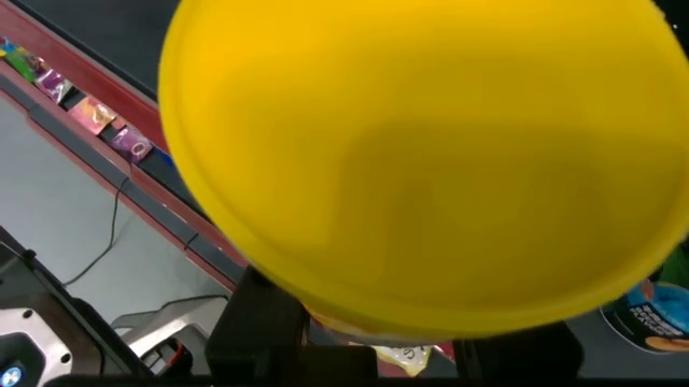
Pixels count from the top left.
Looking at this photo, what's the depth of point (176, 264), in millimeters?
1133 mm
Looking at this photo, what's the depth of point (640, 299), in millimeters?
224 mm
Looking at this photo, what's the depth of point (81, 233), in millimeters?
1149 mm
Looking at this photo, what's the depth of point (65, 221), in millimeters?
1157 mm
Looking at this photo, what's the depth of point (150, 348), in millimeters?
853 mm
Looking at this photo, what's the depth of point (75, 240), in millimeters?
1142 mm
